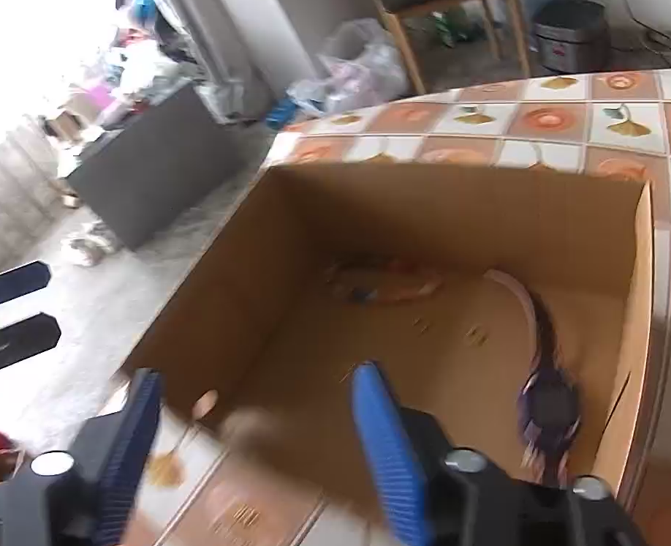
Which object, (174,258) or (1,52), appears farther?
(1,52)

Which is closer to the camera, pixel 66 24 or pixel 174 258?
pixel 174 258

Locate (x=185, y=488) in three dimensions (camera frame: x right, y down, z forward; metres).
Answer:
(-0.118, 0.180, 0.326)

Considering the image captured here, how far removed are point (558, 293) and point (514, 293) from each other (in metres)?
0.04

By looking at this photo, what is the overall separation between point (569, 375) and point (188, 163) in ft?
4.65

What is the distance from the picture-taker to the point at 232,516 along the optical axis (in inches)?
11.75

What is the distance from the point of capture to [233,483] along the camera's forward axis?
31.8 centimetres

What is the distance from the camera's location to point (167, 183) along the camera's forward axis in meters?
1.44

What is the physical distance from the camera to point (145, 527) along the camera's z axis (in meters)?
0.31

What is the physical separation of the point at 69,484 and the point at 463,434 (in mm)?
267

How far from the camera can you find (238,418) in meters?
0.36

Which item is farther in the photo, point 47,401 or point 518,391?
point 47,401

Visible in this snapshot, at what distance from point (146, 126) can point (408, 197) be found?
1225mm

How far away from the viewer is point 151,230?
4.921ft

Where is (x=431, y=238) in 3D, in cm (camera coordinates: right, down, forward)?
(7.9, -2.8, 36.3)

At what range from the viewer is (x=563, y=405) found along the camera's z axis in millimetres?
255

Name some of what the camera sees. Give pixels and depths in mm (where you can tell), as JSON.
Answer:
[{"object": "bracelet", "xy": [381, 288]}, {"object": "box", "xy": [444, 200], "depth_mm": 326}, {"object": "watch", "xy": [550, 402], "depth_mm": 260}]

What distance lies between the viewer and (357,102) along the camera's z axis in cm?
144.9
